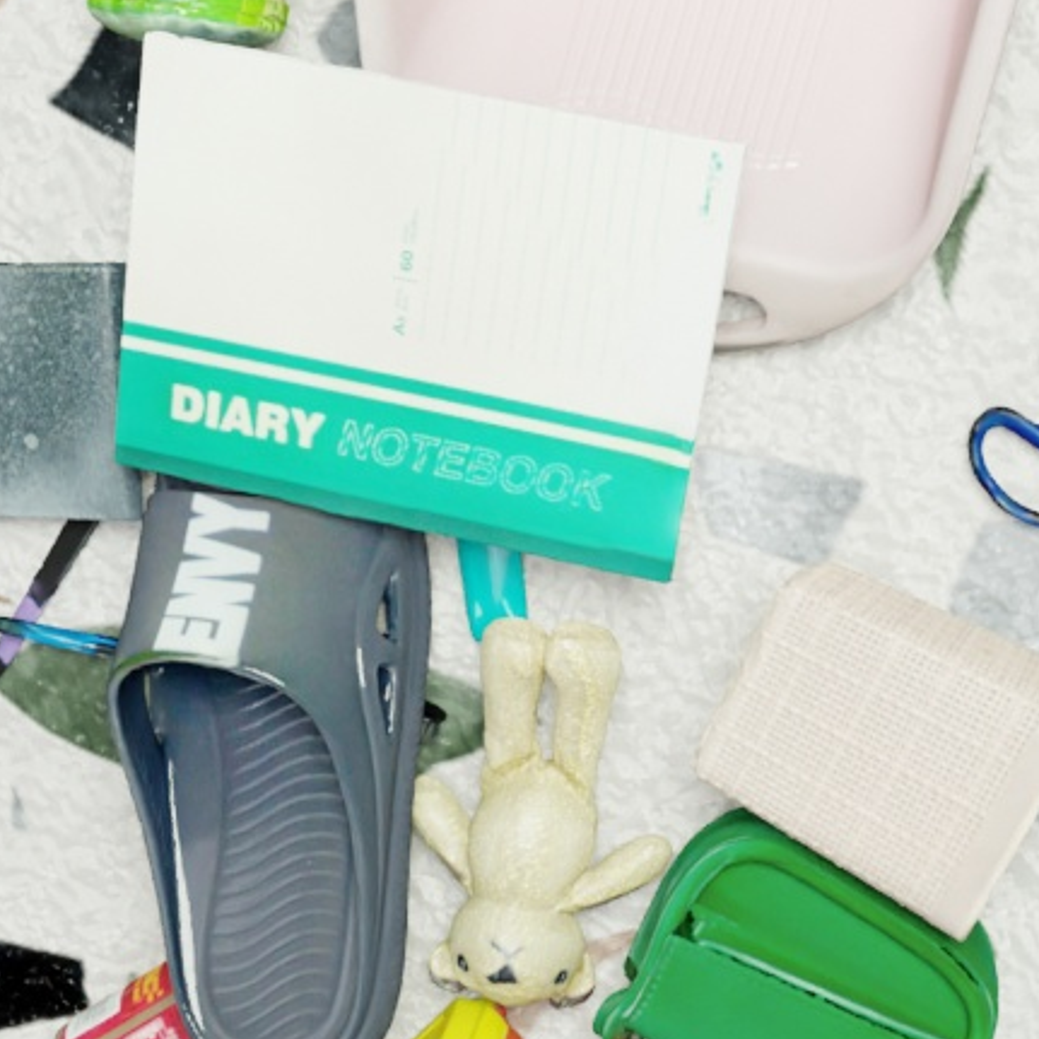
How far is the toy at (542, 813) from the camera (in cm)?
81.6
